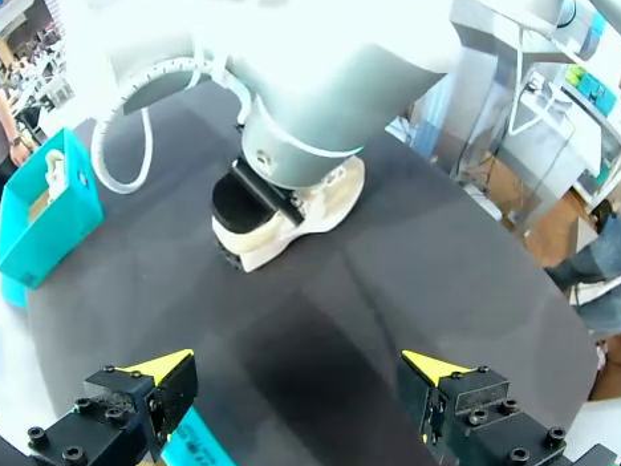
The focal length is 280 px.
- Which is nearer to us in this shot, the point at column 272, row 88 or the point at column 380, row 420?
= point at column 272, row 88
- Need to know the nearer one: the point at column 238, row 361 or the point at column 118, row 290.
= point at column 238, row 361
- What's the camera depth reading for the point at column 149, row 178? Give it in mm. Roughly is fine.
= 577
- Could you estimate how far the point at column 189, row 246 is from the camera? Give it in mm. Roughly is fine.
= 481
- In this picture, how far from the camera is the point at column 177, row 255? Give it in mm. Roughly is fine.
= 473
